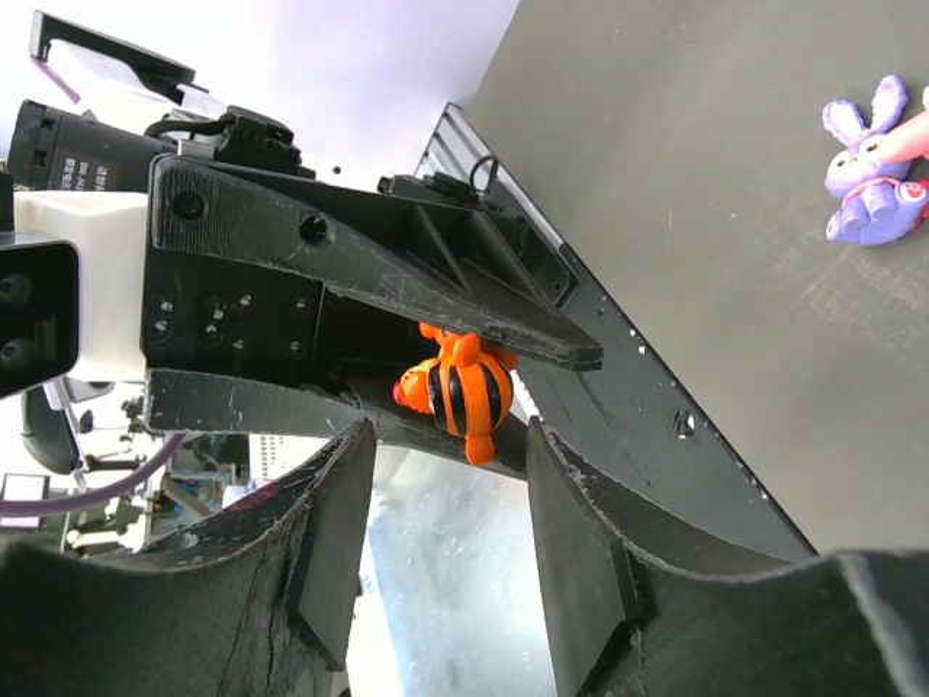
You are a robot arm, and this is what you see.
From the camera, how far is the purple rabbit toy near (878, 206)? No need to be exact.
roughly 27 cm
